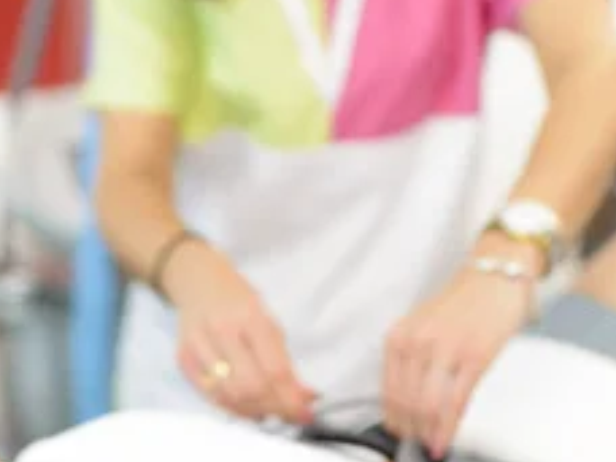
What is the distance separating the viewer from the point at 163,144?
1.57 metres

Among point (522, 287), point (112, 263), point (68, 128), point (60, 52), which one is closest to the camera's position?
point (522, 287)

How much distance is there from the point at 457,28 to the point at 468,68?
4 centimetres

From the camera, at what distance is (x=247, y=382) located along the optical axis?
1.19 meters

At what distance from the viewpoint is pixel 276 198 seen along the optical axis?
1.58 meters

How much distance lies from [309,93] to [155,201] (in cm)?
18

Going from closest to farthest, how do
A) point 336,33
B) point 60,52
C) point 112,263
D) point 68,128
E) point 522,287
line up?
point 522,287 < point 336,33 < point 112,263 < point 68,128 < point 60,52

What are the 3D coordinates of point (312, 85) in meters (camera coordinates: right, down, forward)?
(0.00, -0.14, 1.53)

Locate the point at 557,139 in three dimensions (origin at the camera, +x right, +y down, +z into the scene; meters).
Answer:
(0.21, -0.08, 1.40)

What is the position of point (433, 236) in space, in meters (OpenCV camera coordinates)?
(0.12, 0.01, 1.60)

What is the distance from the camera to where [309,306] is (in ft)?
5.26

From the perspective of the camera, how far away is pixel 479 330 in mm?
1157

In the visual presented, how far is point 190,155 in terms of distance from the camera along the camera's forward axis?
64.1 inches

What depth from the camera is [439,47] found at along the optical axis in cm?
157

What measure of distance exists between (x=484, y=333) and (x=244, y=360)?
18 cm

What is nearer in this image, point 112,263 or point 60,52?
point 112,263

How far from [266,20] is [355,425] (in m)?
0.43

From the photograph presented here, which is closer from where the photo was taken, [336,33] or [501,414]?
[501,414]

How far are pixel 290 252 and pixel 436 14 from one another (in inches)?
10.7

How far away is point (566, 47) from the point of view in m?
1.47

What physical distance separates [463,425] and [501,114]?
1.12 metres

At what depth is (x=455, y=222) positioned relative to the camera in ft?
5.31

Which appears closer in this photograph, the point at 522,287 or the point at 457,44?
the point at 522,287
